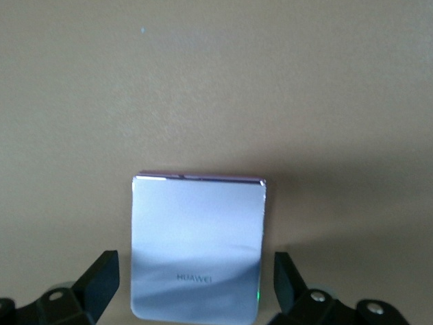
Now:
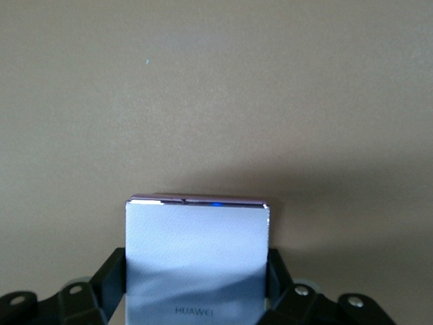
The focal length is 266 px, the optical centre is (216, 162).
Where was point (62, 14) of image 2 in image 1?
out of view
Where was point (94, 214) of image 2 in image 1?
[96, 198]
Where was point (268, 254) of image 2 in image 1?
on the gripper
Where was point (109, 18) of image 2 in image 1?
out of view
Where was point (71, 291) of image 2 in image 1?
on the gripper
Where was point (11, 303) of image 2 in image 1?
on the gripper
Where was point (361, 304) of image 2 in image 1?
on the gripper
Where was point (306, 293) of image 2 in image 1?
on the gripper
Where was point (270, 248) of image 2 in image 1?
on the gripper
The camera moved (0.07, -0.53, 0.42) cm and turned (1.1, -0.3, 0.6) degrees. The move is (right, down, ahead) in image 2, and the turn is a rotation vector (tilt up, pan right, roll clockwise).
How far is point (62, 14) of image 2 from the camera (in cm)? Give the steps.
In image 1: out of view, so can't triangulate
Estimated depth ≈ 16.2 cm
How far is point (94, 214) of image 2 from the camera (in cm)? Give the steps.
In image 1: (96, 198)
Lens distortion: small
With the camera's turn undone = (96, 198) rotated by (-1.1, 0.3, -0.6) degrees = (98, 204)
Shift in y = 204 - 214 = -10 px
Pixels from centre = 204 - 162 = 42 px
Depth = (focal length * move down - pixels from centre * move ahead) / shift = (266 * (-0.53) - 42 * 0.42) / (-10) = (-140.98 - 17.64) / (-10) = -158.62 / (-10) = 15.9 cm
